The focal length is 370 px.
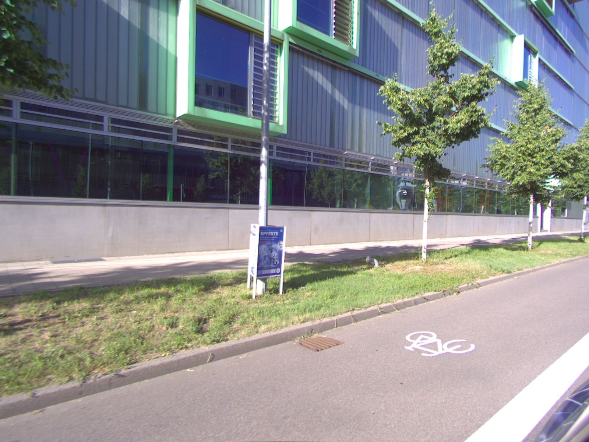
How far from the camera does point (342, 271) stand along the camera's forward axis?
28.7 feet

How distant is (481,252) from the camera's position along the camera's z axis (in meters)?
14.0

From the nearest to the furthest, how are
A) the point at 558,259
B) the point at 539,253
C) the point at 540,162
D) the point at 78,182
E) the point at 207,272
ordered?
the point at 207,272 → the point at 78,182 → the point at 558,259 → the point at 539,253 → the point at 540,162

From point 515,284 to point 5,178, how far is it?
11.7 meters

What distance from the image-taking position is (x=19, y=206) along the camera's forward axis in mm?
8168

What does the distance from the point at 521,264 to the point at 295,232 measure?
728 cm

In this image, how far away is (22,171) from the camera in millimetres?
8240

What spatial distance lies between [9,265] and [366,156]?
43.7ft

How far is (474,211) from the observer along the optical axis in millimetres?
23761

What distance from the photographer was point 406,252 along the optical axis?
1265 cm

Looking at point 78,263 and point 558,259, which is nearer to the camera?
point 78,263

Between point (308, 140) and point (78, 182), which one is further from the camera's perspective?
point (308, 140)

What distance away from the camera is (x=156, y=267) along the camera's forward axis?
815 cm

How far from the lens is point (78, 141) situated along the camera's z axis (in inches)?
352

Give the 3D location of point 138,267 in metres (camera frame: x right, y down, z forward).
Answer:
(-3.46, 0.99, 8.05)

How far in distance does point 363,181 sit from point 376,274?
598 inches

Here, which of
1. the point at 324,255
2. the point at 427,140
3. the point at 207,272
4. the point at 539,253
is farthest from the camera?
the point at 539,253

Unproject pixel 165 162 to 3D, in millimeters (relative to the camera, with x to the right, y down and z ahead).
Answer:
(-3701, -1626, 10380)

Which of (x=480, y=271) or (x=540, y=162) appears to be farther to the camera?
(x=540, y=162)

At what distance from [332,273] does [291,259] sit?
2064 millimetres

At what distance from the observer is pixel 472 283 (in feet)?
26.5

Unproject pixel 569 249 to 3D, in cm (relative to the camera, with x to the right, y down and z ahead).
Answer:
(1179, 117, 1605)

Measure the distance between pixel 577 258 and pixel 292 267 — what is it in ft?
39.2
